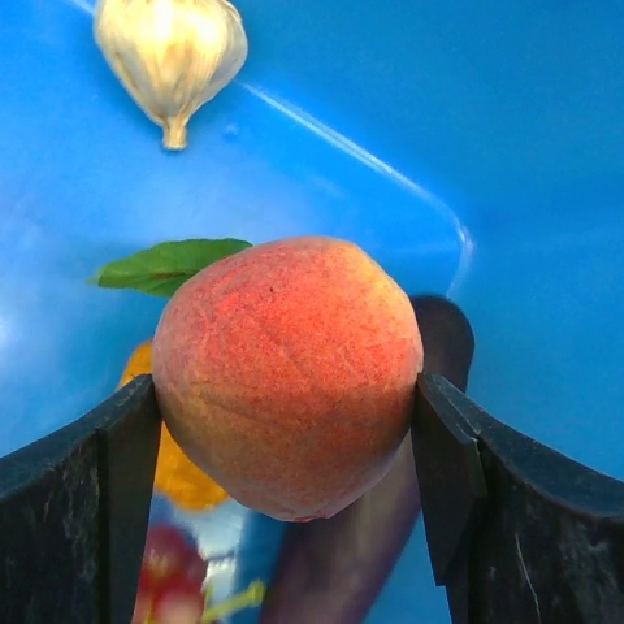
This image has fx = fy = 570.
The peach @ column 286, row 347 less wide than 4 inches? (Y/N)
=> Y
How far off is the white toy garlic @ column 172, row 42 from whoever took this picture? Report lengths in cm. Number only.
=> 17.1
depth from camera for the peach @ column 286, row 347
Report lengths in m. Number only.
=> 0.120
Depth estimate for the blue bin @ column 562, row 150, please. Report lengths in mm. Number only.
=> 197
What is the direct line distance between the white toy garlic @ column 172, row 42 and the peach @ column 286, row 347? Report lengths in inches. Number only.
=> 4.4
